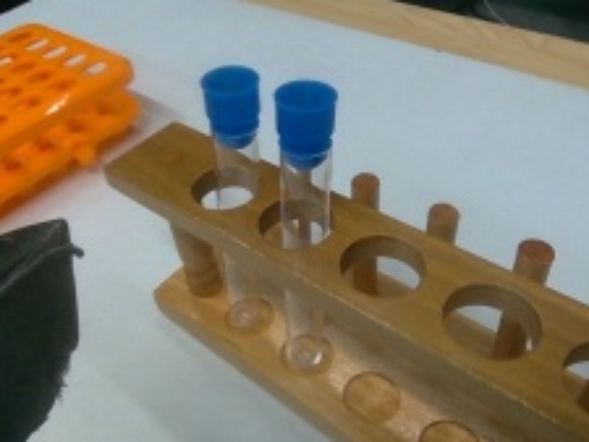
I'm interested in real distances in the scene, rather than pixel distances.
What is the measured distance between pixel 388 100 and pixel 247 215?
0.219 m

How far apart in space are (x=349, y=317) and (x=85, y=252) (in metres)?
0.186

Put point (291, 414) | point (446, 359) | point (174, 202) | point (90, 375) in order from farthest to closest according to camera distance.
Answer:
1. point (90, 375)
2. point (291, 414)
3. point (174, 202)
4. point (446, 359)

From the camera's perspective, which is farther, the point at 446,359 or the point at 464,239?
the point at 464,239

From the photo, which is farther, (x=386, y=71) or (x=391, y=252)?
(x=386, y=71)

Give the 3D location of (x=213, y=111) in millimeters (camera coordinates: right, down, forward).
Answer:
(-22, -30, 156)

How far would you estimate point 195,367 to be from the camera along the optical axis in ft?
0.773

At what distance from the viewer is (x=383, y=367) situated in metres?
0.211

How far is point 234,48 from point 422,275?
13.08 inches

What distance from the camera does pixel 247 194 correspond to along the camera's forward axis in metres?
0.182

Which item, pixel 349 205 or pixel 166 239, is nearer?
pixel 349 205

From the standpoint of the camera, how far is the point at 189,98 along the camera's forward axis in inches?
15.46

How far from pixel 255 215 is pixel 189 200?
0.078 feet

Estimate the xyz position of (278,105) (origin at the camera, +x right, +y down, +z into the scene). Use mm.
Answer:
(-4, -29, 143)

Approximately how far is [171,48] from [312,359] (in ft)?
1.054

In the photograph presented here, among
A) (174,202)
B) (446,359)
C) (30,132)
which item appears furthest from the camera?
(30,132)

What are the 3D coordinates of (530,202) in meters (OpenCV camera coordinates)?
(0.117, -0.009, 0.287)

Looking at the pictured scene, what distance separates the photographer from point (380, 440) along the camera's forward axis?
19.2 centimetres

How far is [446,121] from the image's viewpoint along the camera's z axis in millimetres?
344

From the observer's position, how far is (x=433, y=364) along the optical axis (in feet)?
0.448

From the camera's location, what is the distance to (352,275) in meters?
0.165

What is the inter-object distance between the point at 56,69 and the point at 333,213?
9.75 inches

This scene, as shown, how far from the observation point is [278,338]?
0.737ft
